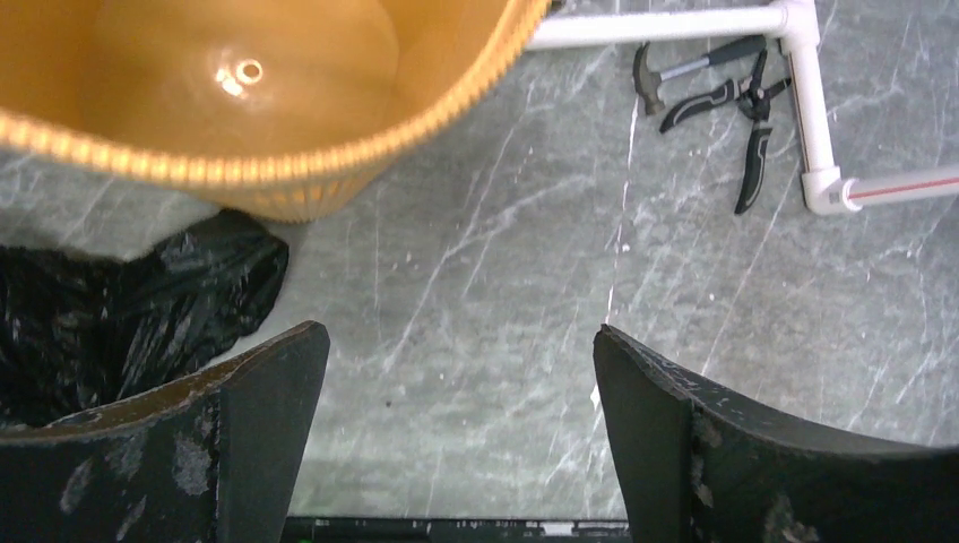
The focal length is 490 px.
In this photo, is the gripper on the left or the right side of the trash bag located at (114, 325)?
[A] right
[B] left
[A]
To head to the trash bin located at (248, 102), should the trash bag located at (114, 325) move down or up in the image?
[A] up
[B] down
[A]
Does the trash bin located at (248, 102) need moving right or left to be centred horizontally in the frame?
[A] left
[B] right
[B]
